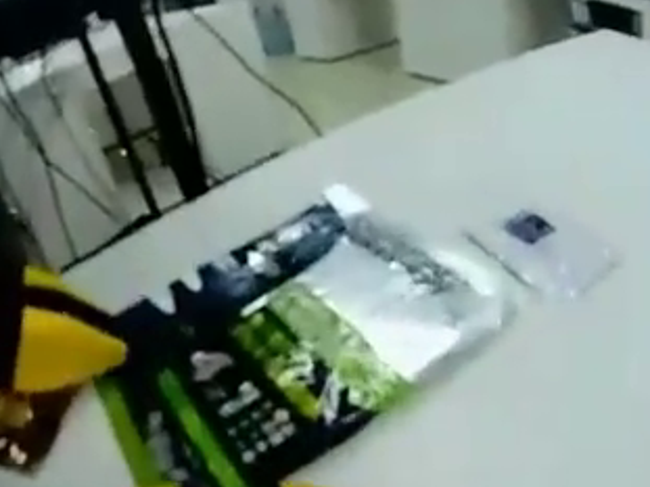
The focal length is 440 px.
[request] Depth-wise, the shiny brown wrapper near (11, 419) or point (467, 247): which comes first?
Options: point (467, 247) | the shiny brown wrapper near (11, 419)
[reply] the shiny brown wrapper near (11, 419)
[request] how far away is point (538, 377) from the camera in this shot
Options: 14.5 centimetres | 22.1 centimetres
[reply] 14.5 centimetres
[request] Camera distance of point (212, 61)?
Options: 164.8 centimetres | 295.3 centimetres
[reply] 164.8 centimetres
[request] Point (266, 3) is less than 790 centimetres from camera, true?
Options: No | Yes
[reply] Yes
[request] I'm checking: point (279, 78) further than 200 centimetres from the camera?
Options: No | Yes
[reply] Yes
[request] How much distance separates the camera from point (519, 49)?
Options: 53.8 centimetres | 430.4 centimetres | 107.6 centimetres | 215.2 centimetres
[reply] 215.2 centimetres
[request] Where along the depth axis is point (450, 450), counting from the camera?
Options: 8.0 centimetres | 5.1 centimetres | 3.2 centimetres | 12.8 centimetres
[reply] 12.8 centimetres
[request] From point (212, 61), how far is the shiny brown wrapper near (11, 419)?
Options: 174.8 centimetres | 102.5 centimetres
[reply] 174.8 centimetres
